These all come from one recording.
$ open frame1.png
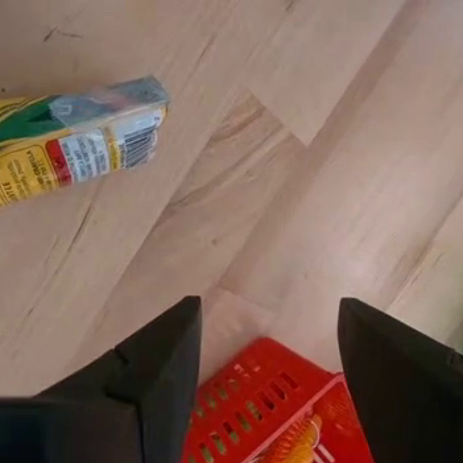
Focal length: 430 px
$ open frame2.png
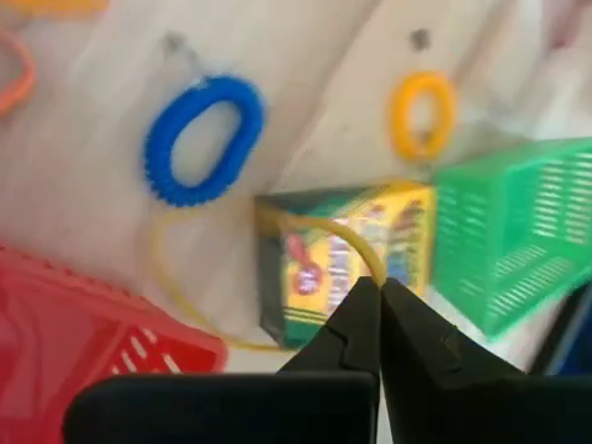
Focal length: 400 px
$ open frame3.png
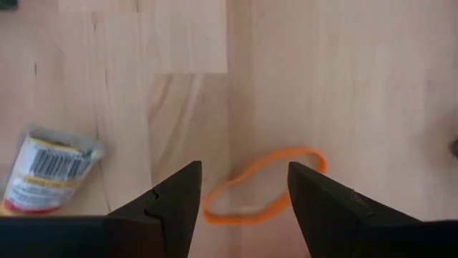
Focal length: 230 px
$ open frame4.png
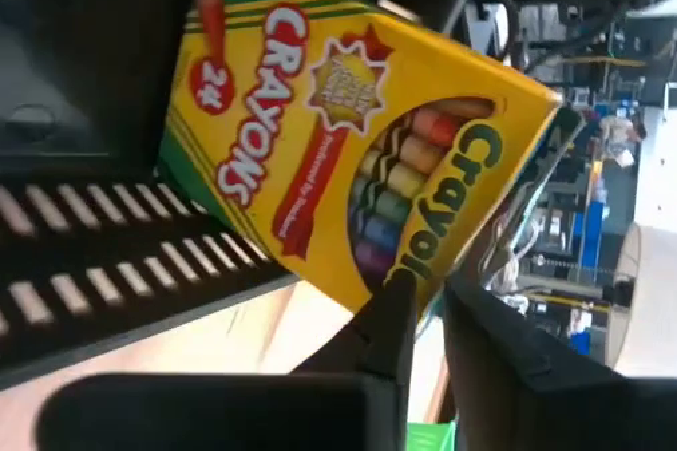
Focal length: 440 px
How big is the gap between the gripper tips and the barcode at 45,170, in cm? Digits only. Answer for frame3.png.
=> 9.3
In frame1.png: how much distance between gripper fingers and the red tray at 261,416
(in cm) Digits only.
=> 10.5
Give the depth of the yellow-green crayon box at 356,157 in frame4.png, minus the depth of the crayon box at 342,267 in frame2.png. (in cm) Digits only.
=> -8.5
